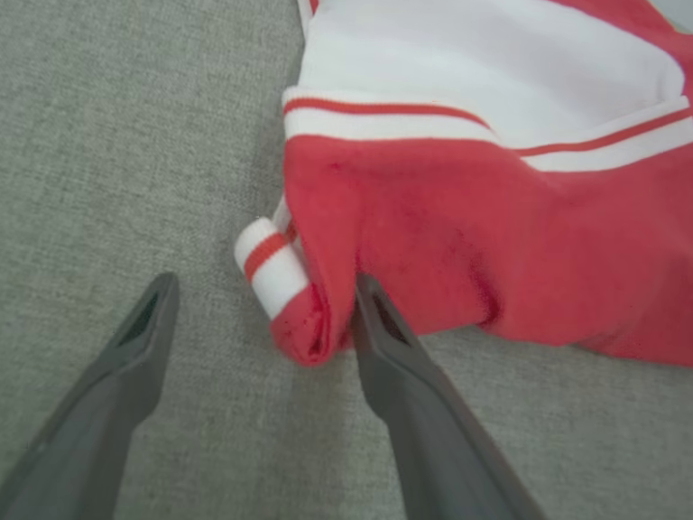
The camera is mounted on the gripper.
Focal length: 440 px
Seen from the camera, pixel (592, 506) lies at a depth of 122 millimetres.
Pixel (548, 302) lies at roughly 128 millimetres from the camera.
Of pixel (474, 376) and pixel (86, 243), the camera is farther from pixel (474, 376).
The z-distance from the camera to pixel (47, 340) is 79 millimetres.
